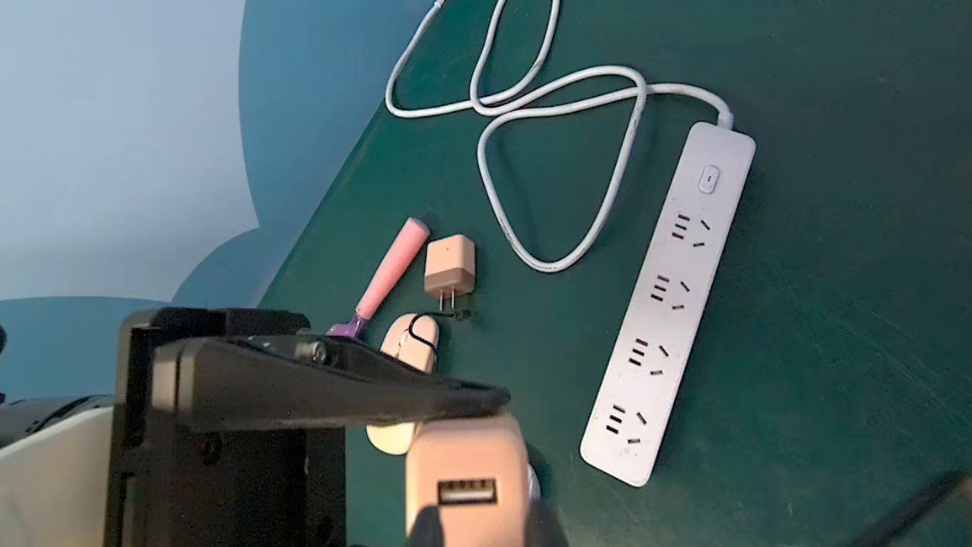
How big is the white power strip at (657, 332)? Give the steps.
Actual size ≈ 23.2 cm
Edges: (610, 475), (725, 129)
Size in pixels = sqrt((725 - 610)^2 + (475 - 129)^2) = 365 px
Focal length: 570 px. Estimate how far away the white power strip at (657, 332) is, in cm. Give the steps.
Depth = focal length * actual size / size in pixels = 570 * 23.2 / 365 = 36.2 cm
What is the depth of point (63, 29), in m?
0.52
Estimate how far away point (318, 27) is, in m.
0.66
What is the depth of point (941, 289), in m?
0.32
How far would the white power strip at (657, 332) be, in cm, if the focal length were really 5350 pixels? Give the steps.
Depth = focal length * actual size / size in pixels = 5350 * 23.2 / 365 = 340.1 cm
